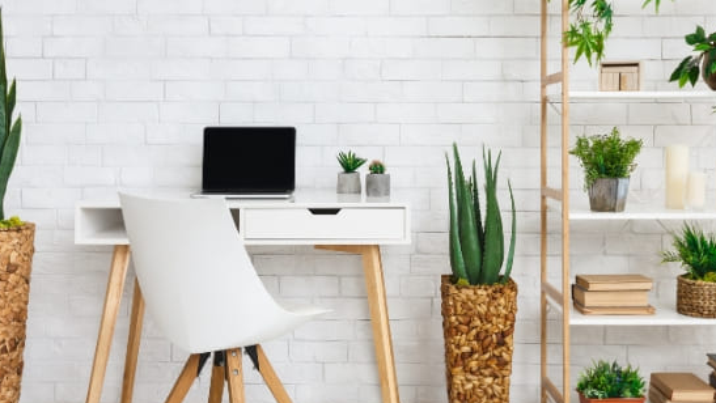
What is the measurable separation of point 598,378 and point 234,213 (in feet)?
4.16

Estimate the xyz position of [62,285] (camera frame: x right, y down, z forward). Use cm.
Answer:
(-110, 31, 291)

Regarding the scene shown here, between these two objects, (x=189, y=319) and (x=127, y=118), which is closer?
(x=189, y=319)

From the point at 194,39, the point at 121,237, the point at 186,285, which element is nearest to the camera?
the point at 186,285

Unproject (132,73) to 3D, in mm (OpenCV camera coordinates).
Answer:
(-830, -471, 2874)

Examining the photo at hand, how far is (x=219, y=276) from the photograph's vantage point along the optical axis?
6.44 ft

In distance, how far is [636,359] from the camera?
2882 mm

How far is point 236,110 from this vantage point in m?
2.88

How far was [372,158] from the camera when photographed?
288 centimetres

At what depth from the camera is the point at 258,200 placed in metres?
2.36

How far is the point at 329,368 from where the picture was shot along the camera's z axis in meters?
2.90

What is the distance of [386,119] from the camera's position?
2874mm

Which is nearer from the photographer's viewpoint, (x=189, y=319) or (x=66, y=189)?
(x=189, y=319)

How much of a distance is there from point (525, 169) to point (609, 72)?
54cm

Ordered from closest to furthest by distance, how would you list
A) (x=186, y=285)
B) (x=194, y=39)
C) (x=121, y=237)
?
(x=186, y=285)
(x=121, y=237)
(x=194, y=39)

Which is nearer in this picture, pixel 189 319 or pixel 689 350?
pixel 189 319

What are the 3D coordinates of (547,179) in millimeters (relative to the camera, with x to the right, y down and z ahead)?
(701, -80, 2877)

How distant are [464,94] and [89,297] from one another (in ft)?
5.20

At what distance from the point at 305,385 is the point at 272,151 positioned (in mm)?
889

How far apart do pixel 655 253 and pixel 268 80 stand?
156 cm

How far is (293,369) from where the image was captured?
9.51ft

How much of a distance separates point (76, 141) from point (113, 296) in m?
0.75

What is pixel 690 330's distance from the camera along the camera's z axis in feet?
9.45
